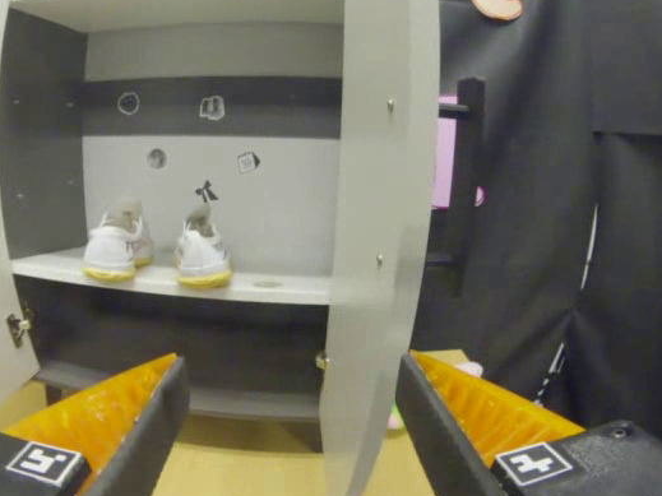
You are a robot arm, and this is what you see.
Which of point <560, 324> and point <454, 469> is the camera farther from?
point <560, 324>
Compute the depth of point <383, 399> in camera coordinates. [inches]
9.2 inches
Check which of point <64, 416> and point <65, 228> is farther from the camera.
point <65, 228>
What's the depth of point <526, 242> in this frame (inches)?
40.5 inches
